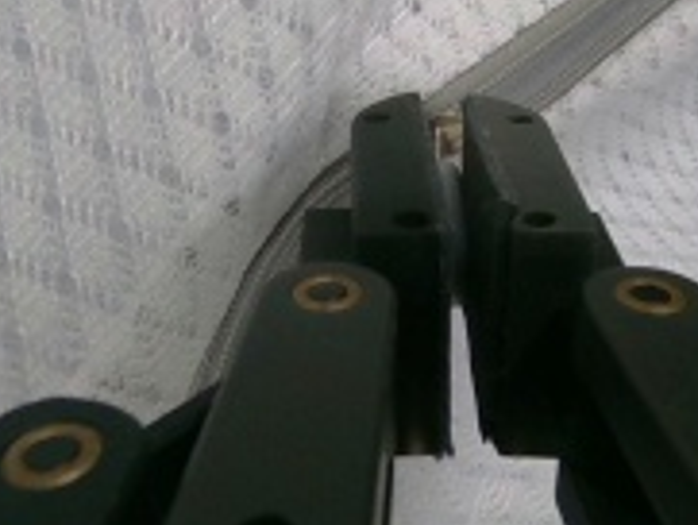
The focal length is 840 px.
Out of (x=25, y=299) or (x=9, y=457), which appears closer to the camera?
(x=9, y=457)

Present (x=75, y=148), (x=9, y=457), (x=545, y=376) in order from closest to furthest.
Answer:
(x=9, y=457), (x=545, y=376), (x=75, y=148)

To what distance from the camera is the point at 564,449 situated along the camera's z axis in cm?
8.3

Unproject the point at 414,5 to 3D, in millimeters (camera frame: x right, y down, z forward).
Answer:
(11, -41, 130)

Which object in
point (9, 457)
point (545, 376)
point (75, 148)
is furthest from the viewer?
point (75, 148)

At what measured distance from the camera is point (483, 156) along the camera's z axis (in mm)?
93

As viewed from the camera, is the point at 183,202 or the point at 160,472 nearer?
the point at 160,472

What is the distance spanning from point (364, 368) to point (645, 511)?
1.03 inches

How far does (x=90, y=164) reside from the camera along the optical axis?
116mm

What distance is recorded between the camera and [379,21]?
128 millimetres

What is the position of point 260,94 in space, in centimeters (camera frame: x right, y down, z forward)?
(-1.2, -2.3, 11.5)

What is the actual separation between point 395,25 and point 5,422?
8.7cm

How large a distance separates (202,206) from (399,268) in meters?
0.039

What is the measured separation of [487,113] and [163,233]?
49mm

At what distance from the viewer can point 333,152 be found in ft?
0.403

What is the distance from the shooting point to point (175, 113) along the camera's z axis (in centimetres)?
12.1

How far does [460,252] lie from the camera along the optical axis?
97 millimetres

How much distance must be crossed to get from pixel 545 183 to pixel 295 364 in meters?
0.036

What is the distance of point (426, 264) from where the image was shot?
8.5 cm

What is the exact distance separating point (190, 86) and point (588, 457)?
0.076 metres

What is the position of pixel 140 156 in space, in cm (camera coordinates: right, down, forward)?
(-2.9, -1.5, 11.9)

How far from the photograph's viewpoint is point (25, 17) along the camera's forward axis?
115 mm
